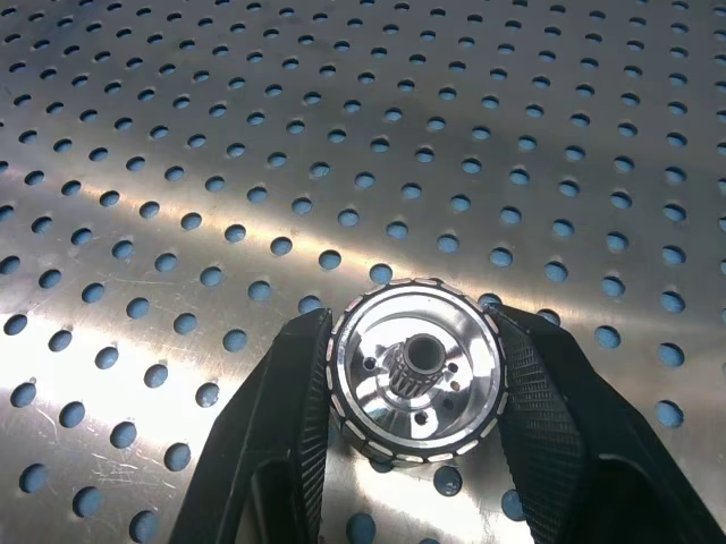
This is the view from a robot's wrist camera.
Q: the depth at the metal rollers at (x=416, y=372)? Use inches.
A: Approx. 3.5 inches.
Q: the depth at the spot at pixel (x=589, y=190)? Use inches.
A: Approx. 6.2 inches.
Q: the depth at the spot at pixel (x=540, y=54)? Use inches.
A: Approx. 7.7 inches.
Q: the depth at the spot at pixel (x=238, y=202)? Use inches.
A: Approx. 6.1 inches.
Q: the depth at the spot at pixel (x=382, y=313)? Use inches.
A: Approx. 3.9 inches.
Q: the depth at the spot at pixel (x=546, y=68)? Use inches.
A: Approx. 7.4 inches.
